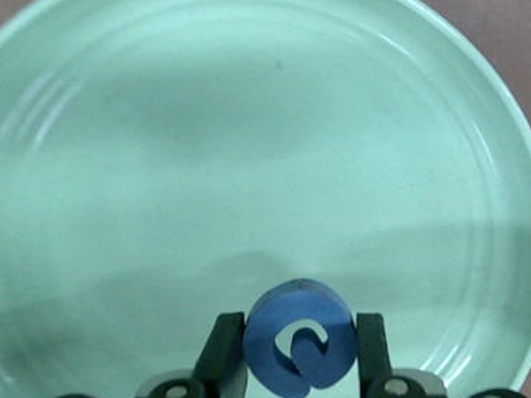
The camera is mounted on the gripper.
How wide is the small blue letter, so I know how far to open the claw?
Around 31 mm.
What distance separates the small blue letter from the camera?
Around 154 mm.
